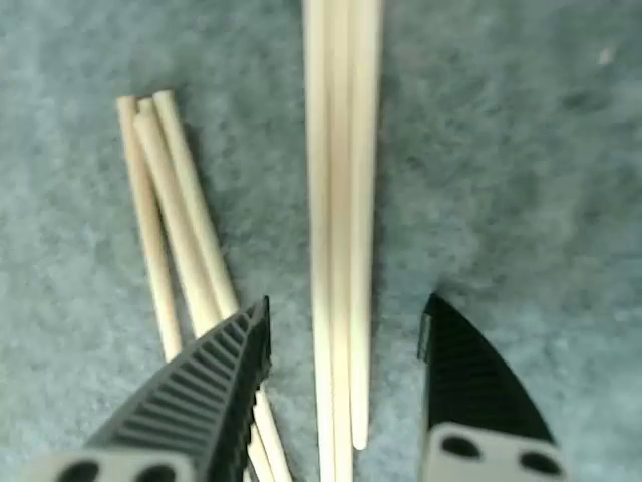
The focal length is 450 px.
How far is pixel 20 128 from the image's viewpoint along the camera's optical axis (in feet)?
0.450

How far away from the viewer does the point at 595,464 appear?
0.433 ft

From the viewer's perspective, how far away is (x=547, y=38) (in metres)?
0.097

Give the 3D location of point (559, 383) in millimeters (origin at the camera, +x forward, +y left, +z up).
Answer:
(126, -66, -39)

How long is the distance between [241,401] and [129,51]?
0.094 m

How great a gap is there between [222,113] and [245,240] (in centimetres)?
3.6

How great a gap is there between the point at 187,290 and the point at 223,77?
0.211 ft

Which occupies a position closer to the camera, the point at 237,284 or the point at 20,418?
the point at 237,284

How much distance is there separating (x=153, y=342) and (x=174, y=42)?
0.096m

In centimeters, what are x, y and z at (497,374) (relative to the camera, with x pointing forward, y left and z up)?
(9.2, -3.6, -2.7)

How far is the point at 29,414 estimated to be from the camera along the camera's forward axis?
184mm

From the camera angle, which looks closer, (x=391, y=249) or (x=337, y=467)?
(x=391, y=249)

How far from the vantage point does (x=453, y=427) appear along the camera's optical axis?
0.260ft

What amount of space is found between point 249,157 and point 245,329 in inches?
1.83

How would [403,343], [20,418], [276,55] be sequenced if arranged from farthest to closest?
[20,418] → [403,343] → [276,55]

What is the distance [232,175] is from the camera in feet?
0.417

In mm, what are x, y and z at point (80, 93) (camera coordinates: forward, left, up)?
(129, 68, 42)

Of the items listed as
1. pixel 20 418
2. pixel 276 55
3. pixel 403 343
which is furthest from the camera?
pixel 20 418

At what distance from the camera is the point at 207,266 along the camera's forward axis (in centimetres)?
13.7

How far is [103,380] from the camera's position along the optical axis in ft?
0.549

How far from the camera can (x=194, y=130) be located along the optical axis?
0.125m

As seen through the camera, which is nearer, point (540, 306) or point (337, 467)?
point (540, 306)

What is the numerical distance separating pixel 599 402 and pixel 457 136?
0.084 m
